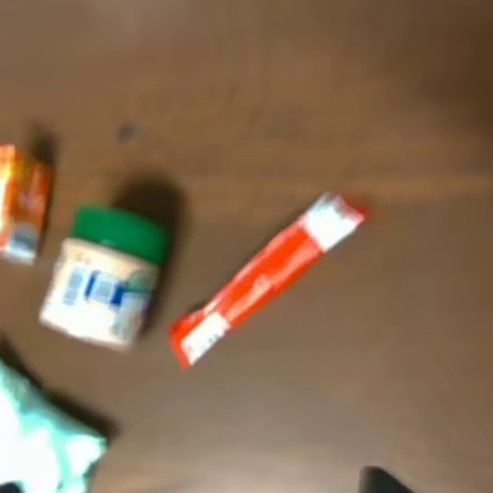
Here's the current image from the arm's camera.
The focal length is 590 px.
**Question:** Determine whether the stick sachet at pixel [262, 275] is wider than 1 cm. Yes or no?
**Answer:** yes

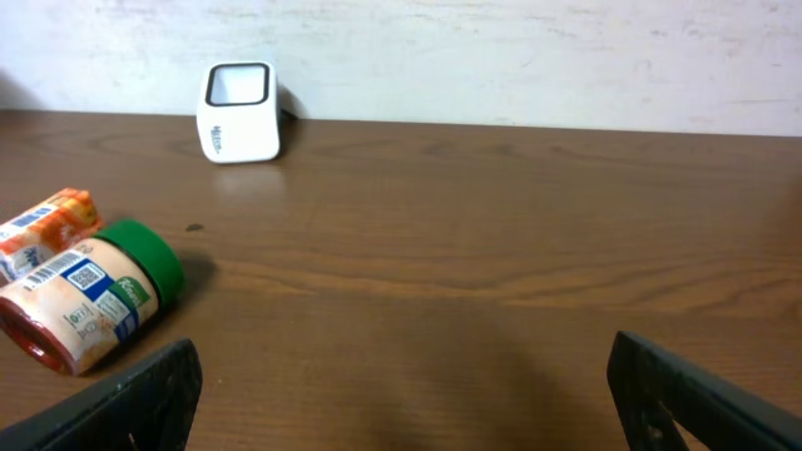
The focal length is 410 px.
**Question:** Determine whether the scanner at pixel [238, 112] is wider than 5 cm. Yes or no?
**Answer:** yes

